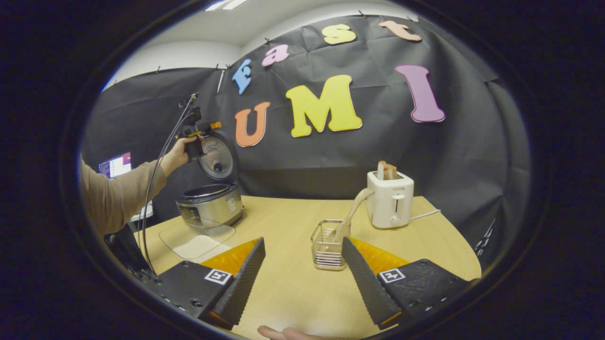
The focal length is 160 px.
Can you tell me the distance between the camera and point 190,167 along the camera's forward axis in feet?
3.23

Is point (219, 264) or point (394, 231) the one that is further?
point (394, 231)

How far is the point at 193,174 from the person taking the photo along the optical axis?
100.0 cm

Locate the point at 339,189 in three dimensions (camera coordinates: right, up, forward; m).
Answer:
(0.179, -0.027, 0.717)

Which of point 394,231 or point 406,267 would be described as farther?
point 394,231

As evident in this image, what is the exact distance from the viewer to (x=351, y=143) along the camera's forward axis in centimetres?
63.1

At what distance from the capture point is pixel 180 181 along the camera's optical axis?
0.99 meters

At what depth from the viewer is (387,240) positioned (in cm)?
35.5

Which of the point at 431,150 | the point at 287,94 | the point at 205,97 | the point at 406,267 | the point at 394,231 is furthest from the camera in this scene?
the point at 205,97

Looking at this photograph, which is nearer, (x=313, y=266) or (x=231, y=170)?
(x=313, y=266)

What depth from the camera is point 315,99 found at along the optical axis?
0.65 m

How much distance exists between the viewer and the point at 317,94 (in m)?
0.64

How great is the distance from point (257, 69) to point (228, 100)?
1.150ft

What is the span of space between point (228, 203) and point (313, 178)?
0.41 metres

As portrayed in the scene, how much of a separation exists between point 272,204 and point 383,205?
1.778ft

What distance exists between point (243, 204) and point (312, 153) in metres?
0.49

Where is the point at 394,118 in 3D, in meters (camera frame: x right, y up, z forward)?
(0.389, 0.312, 0.513)

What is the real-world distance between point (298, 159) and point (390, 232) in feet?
1.82

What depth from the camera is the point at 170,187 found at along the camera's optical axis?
98.1 centimetres

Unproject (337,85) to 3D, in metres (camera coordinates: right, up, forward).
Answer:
(0.169, 0.524, 0.578)

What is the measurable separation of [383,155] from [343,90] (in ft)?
1.23

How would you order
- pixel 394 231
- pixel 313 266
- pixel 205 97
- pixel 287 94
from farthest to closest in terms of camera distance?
pixel 205 97 → pixel 287 94 → pixel 394 231 → pixel 313 266

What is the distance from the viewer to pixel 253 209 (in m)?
0.73
